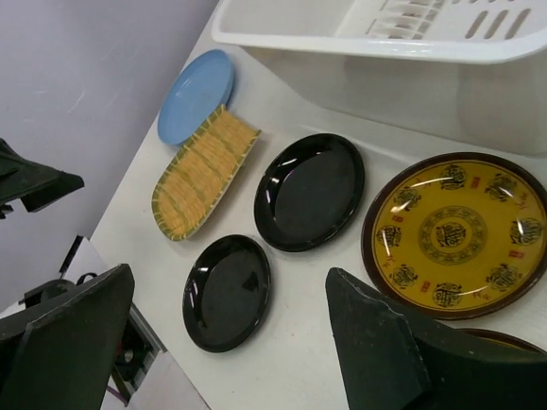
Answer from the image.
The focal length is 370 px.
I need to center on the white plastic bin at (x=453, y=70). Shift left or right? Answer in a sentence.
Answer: Relative to the end effector, the white plastic bin at (x=453, y=70) falls on the right.
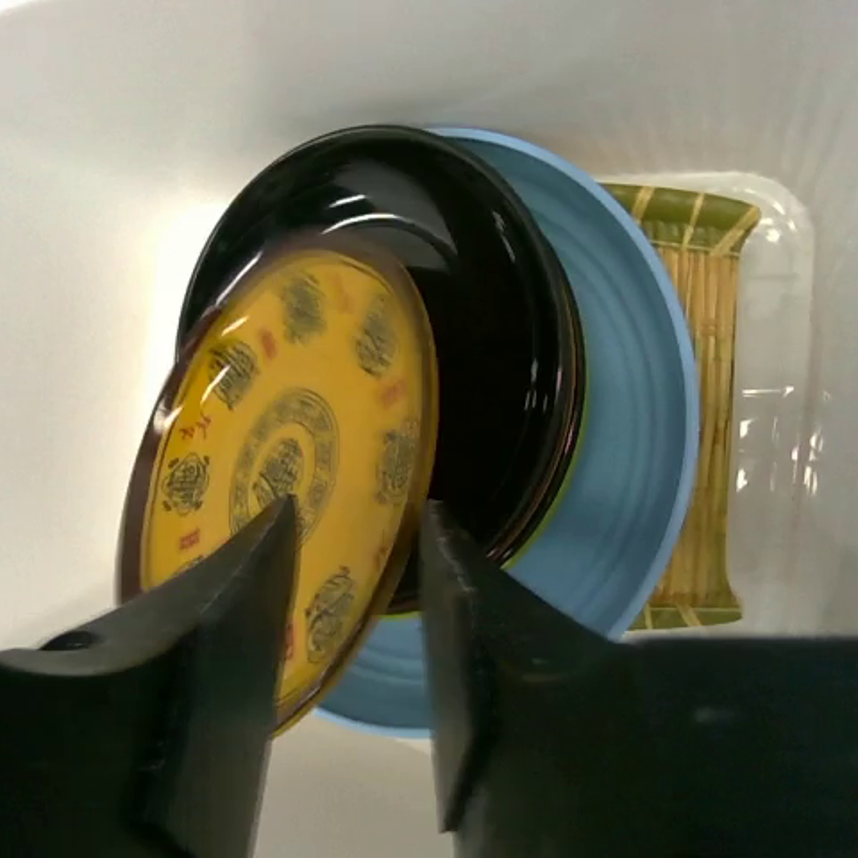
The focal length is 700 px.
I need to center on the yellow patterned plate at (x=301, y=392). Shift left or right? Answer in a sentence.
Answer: Relative to the end effector, the yellow patterned plate at (x=301, y=392) falls on the left.
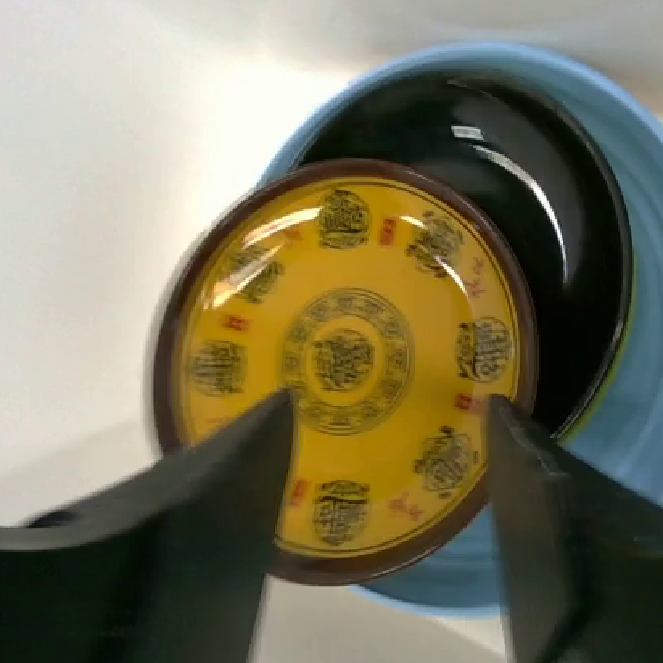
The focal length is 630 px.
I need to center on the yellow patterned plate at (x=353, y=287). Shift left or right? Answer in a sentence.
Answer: Relative to the end effector, the yellow patterned plate at (x=353, y=287) falls on the left.
